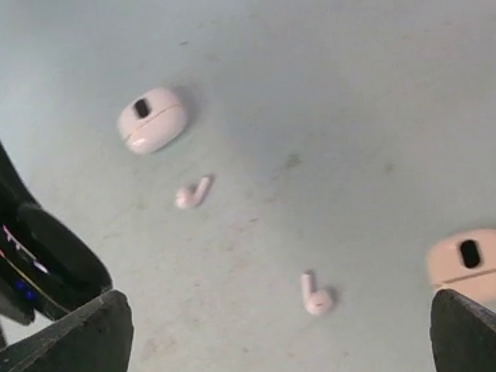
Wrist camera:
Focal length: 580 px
the white charging case seen at (152,119) how wide -> 5.5 cm
Is the white earbud seen at (194,192) farther from the camera than the closed beige charging case seen at (472,263), or is it the other way around? -> the white earbud
Report the depth value at the white charging case seen at (152,119). -> 44.2 cm
